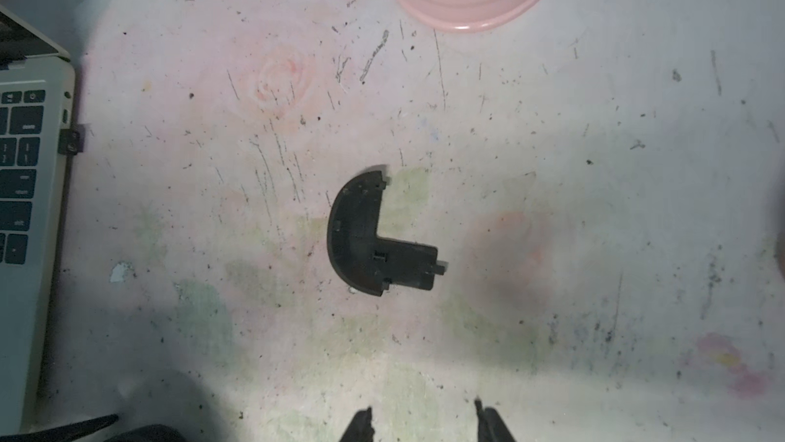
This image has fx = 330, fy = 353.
Input: What's the left-right, up-down, front-back correction to get the jaws on the wireless mouse receiver at [72, 140] in meters?
Output: 0.215 meters to the left, 0.047 meters up and 0.141 meters forward
